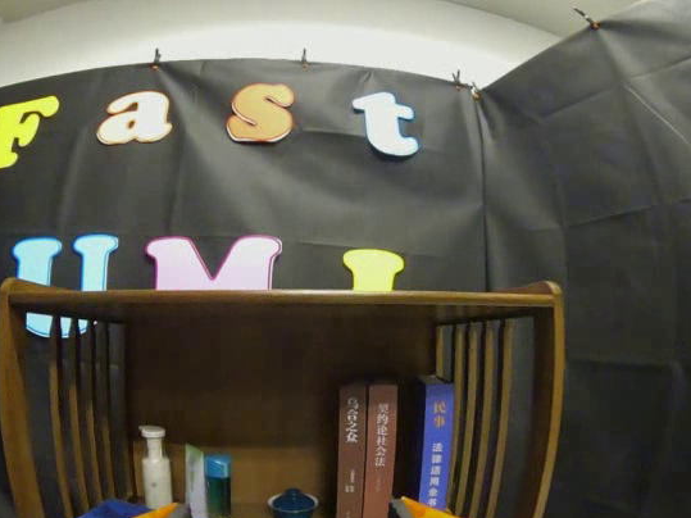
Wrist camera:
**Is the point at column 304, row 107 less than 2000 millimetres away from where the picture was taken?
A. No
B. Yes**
B. Yes

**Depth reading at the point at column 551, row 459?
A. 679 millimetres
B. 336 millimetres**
B. 336 millimetres

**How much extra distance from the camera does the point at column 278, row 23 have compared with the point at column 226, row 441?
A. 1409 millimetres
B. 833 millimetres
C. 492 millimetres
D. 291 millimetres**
B. 833 millimetres

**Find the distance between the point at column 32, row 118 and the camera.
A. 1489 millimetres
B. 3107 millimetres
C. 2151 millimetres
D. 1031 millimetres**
D. 1031 millimetres

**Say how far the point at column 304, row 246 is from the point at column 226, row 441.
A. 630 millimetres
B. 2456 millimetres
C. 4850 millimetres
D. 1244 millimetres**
A. 630 millimetres

